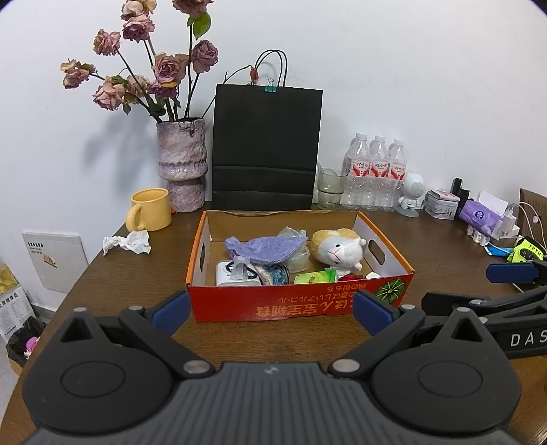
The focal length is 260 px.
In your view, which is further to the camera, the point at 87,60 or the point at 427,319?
the point at 87,60

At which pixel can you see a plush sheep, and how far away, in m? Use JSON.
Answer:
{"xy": [340, 248], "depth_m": 0.396}

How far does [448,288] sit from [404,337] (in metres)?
0.473

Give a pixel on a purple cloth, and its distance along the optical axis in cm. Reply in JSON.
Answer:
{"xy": [270, 248], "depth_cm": 41.5}

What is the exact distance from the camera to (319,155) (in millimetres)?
717

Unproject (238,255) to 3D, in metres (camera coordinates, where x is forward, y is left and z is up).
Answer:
(0.411, 0.055, -0.043)

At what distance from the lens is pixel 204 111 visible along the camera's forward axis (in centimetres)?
63.6

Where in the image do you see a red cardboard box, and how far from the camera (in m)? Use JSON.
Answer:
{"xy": [239, 304], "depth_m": 0.321}

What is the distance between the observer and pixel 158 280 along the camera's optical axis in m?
0.408

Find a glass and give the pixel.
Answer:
[329,188]

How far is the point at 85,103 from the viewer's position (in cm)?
58.2

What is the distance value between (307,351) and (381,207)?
584 millimetres

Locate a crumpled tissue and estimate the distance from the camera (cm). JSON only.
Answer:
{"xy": [128, 242], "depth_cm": 48.2}

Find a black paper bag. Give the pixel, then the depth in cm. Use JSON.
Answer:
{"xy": [264, 147], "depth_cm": 58.9}

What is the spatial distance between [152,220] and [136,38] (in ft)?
1.325

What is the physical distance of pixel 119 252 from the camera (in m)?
0.470

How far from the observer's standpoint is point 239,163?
60.2 cm

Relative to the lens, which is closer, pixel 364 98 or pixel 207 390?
pixel 207 390

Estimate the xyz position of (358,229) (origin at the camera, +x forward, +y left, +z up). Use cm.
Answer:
(53.4, -18.6, 0.0)

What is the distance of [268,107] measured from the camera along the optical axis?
55.0 centimetres

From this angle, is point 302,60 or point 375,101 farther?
point 375,101

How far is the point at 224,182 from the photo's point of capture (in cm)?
61.9

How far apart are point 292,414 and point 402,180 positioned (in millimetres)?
795
